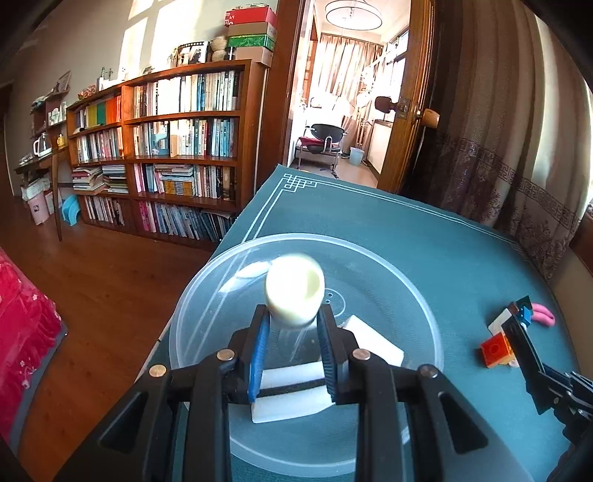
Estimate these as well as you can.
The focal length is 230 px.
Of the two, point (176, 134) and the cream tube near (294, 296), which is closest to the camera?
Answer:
cream tube near (294, 296)
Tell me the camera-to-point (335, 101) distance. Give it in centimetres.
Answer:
345.3
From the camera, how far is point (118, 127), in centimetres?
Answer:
94.7
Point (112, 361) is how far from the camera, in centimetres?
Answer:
68.5
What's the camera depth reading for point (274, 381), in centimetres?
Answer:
11.1
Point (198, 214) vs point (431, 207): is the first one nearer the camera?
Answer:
no
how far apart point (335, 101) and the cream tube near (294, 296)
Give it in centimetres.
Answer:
443.1
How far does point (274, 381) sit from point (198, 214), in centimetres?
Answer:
131.9
